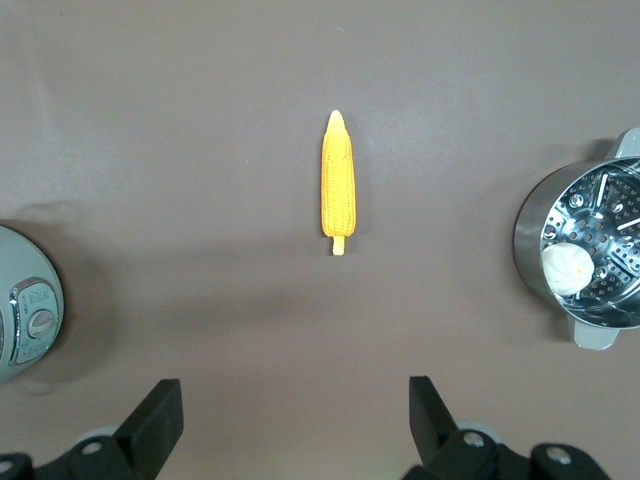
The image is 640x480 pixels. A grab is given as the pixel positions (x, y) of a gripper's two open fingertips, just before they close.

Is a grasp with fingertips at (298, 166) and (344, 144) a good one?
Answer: No

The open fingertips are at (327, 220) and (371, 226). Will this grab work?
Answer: No

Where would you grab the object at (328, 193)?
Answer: [[315, 183], [360, 183]]

